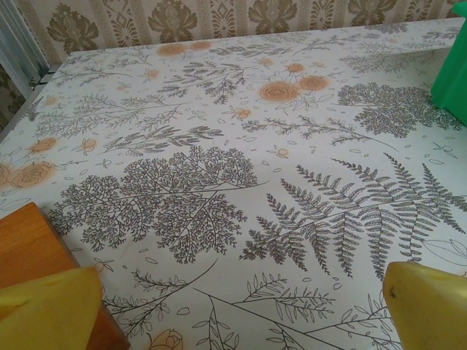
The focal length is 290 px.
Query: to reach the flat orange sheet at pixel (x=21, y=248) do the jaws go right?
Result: no
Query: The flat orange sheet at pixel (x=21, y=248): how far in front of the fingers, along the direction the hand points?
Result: 6.4 centimetres
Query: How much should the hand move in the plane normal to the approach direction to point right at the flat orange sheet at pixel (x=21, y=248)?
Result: left 13.1 centimetres; down 4.2 centimetres
